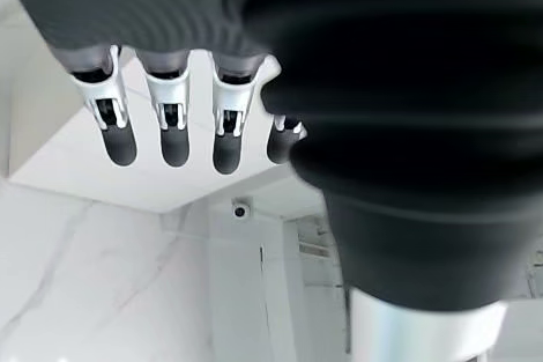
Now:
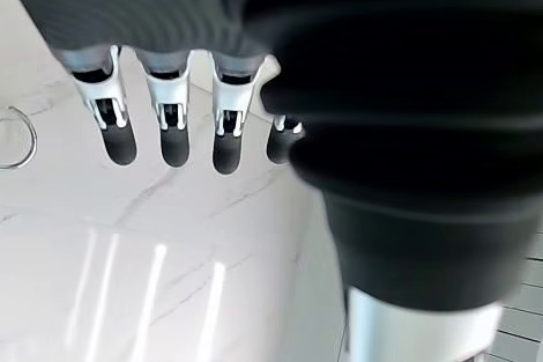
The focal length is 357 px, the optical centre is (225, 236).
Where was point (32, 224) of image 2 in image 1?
out of view
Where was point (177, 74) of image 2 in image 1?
on the gripper
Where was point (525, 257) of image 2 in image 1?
on the gripper
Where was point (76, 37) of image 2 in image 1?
on the gripper
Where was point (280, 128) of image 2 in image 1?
on the gripper
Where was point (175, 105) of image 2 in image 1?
on the gripper
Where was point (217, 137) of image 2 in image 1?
on the gripper
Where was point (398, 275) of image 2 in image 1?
on the gripper
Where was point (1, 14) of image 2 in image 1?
out of view
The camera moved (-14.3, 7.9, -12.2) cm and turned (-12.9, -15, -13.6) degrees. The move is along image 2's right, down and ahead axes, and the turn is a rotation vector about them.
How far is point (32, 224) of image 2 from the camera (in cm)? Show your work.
In image 1: out of view, so can't triangulate
Depth: about 122.0 cm
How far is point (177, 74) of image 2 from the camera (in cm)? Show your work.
In image 1: it moves with the camera, so can't triangulate
Depth: about 13.7 cm
